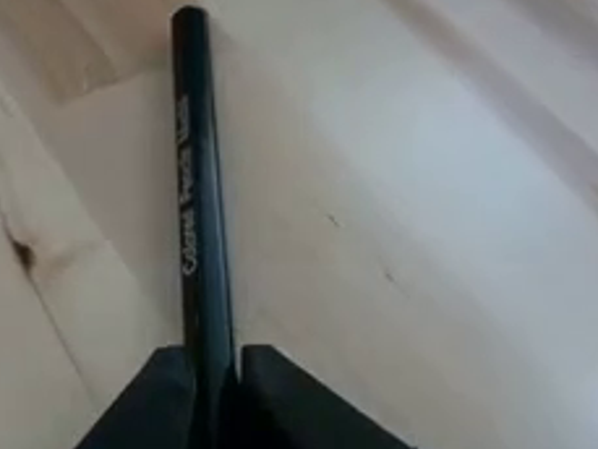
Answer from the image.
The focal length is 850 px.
relative depth the surface at (424, 160) wrt the surface at (56, 298): 3.6 cm.
dist the surface at (231, 264) to the surface at (424, 160): 4.3 cm.
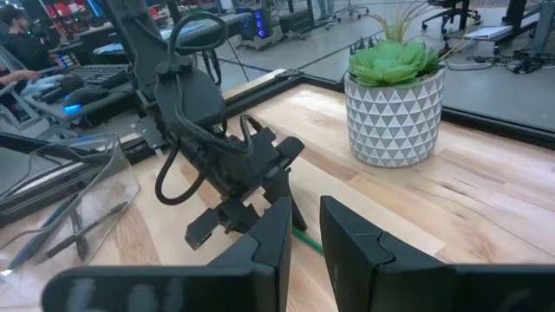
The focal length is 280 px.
relative depth the surface at (323, 113) wrt the surface at (377, 94): 25.4 cm.
dist the surface at (377, 94) to the surface at (233, 120): 39.9 cm.
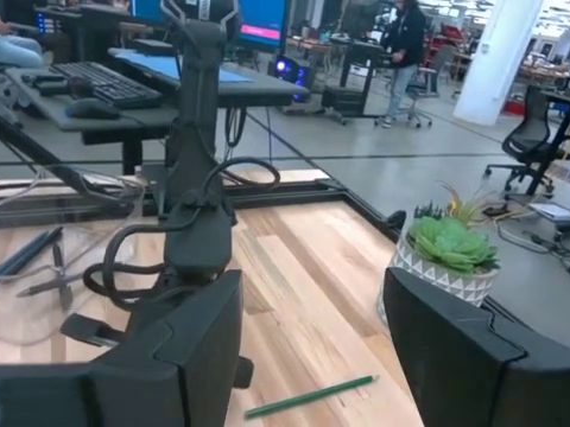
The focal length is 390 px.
relative depth the surface at (556, 208) wrt the surface at (483, 254): 271.2 cm.
dist the surface at (138, 101) to the surface at (458, 148): 472.5 cm.
